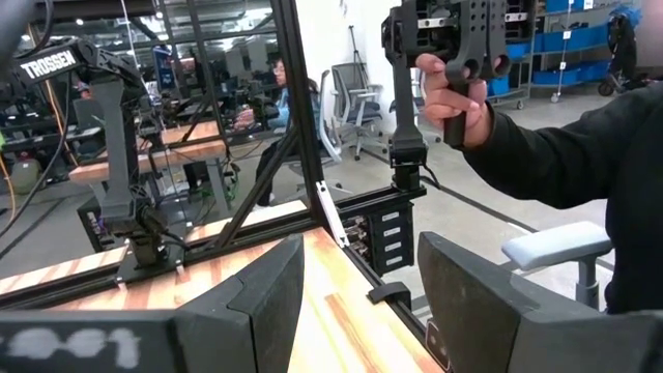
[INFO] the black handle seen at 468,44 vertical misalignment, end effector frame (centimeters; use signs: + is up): 7.7
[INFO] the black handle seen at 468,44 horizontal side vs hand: right
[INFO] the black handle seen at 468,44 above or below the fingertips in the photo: above
